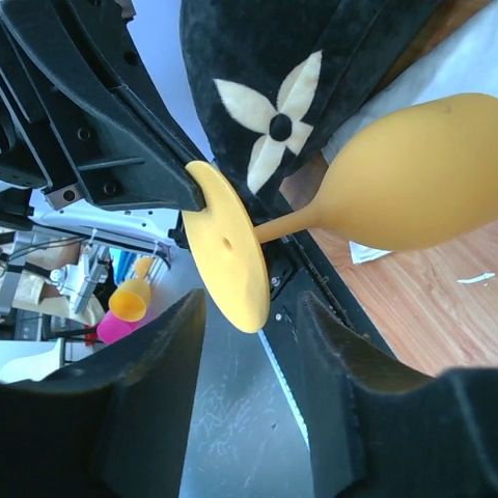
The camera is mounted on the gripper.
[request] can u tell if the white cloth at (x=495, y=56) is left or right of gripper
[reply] Right.
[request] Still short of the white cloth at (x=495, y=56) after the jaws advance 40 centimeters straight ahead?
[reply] Nope.
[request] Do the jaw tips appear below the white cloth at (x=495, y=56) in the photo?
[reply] Yep.
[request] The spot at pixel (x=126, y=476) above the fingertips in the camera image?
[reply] Nope.
